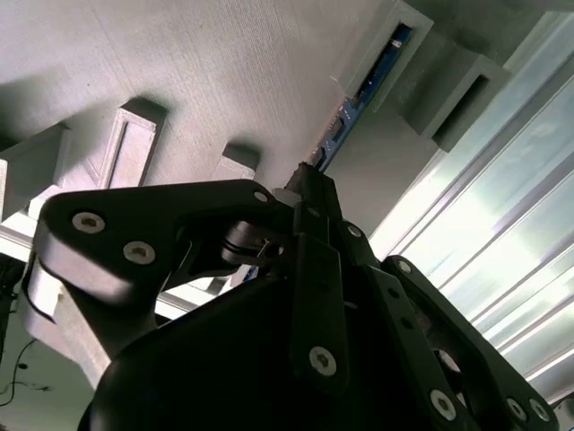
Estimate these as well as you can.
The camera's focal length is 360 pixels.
Estimate depth: the ram at <358, 98>. Give it in inches.
Answer: 5 in
Need depth of the grey tray at <180, 54> from the camera. Give it in inches.
Answer: 6 in
Relative to the camera, is point <406, 274> farther off than point <142, 276>?
Answer: Yep
Point <431, 277> and point <230, 101>: which is further from the camera?
Answer: Point <431, 277>
Okay, point <260, 289> versus point <29, 127>: which one's closer to the camera?
Answer: Point <260, 289>
Could you estimate how far point <555, 290> is from the camera? Give it in inches.
Answer: 9 in
